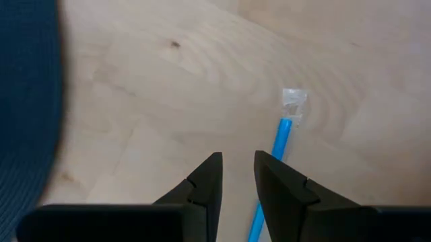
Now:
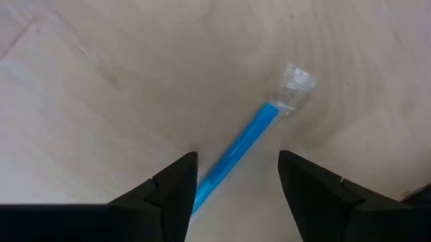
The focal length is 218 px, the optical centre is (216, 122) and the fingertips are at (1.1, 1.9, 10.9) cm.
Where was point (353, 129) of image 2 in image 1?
[358, 115]
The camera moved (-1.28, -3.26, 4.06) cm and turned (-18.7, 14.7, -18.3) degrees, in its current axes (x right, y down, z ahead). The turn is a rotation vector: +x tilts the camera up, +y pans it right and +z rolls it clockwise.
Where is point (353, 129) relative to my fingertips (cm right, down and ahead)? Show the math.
Match in image 1: (358, 115)
Lens distortion: small
With the camera's turn undone = (358, 115) rotated by (18.7, -14.7, 18.3) degrees = (298, 81)
Disparity in x = 298 - 353 = -55 px
Pixels from centre = 298 - 216 = 82 px
Depth = (focal length * move right - pixels from centre * move ahead) / disparity = (218 * (-1.28) - 82 * 4.06) / (-55) = (-279.04 - 332.92) / (-55) = -611.96 / (-55) = 11.1 cm
Right of the camera = (x - centre x) * depth / focal length = (353 - 216) * 11.1 / 218 = 7.0 cm
Down from the camera = (y - centre y) * depth / focal length = (129 - 122) * 11.1 / 218 = 0.4 cm
Offset = (right, down, depth) - fingertips = (7.0, 0.4, 11.1) - (1.1, 1.9, 10.9) = (5.9, -1.5, 0.2) cm
Between the fingers? no
